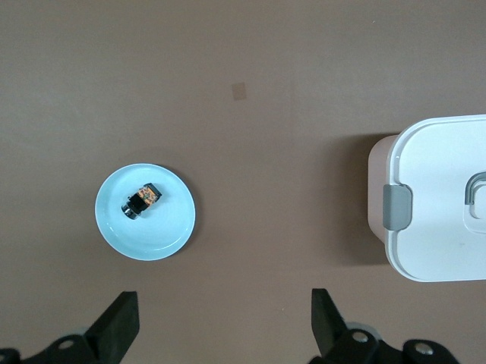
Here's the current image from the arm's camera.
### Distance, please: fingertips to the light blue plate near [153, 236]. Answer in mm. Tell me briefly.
436 mm, roughly.

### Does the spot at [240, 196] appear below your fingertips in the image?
No.

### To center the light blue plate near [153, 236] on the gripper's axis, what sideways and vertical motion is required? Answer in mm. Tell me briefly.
You'd move 168 mm to the left and 72 mm down.

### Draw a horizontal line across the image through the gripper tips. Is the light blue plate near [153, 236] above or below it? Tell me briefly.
In the image, the light blue plate near [153, 236] is above the gripper tips.

